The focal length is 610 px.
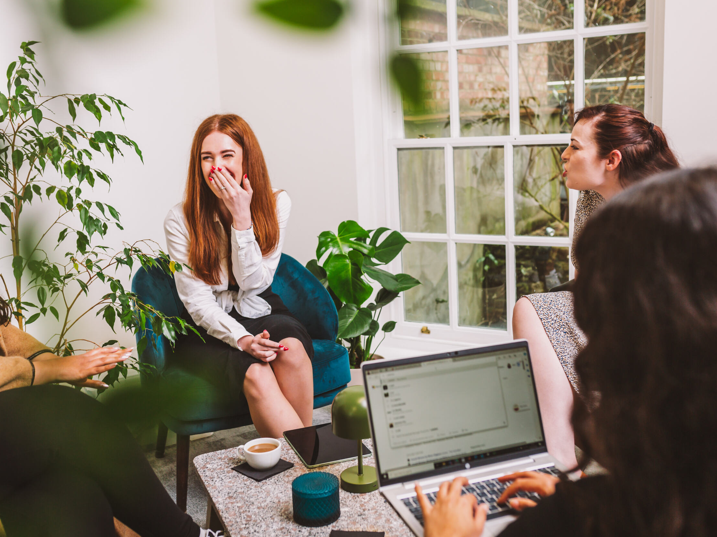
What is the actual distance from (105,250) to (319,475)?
3.69ft

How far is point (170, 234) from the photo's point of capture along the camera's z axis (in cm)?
206

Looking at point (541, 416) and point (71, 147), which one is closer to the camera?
point (71, 147)

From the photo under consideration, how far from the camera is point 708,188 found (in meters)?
0.61

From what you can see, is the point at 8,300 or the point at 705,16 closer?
the point at 8,300

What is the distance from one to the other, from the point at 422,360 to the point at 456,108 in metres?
1.23

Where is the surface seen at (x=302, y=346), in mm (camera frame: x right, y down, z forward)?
(-177, 249, 1959)

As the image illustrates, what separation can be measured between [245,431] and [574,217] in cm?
155

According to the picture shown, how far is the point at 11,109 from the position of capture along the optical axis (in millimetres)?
420

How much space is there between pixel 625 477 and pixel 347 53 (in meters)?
0.61

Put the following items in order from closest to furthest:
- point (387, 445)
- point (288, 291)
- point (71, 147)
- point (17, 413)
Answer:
point (17, 413), point (71, 147), point (387, 445), point (288, 291)

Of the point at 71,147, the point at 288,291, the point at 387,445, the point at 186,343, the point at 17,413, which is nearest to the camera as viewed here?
the point at 17,413

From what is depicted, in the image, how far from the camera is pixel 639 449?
64cm

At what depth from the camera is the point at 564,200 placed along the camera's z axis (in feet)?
8.73

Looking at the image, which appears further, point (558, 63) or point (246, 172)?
point (558, 63)

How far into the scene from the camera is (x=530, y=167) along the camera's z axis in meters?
2.69

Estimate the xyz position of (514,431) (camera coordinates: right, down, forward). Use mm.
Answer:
(300, 315, 1182)

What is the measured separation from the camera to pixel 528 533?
2.32ft

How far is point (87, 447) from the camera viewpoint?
0.22 m

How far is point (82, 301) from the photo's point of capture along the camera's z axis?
4.49ft

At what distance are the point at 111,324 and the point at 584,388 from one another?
0.90 m

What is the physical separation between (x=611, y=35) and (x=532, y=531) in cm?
224

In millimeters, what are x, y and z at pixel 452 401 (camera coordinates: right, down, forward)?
(175, 250, 1147)
